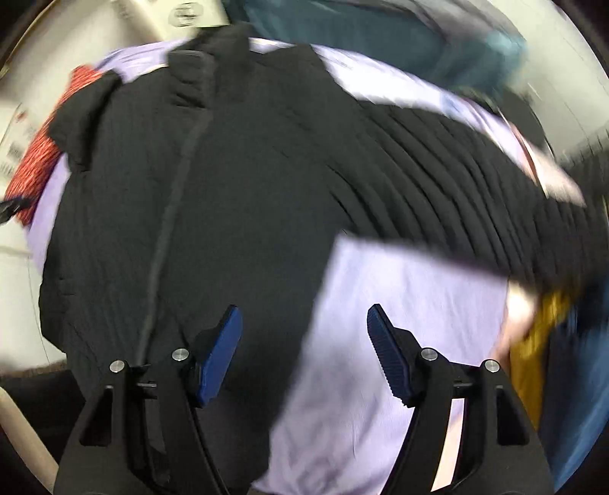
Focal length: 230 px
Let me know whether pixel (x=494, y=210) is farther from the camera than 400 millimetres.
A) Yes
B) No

B)

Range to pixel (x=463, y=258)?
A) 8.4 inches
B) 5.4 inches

A)

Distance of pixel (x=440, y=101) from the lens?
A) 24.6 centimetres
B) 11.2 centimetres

A)

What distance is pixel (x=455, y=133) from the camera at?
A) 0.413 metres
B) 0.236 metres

B)

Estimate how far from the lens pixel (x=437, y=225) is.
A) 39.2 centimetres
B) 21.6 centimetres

B)

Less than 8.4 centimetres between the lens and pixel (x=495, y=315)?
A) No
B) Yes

A)

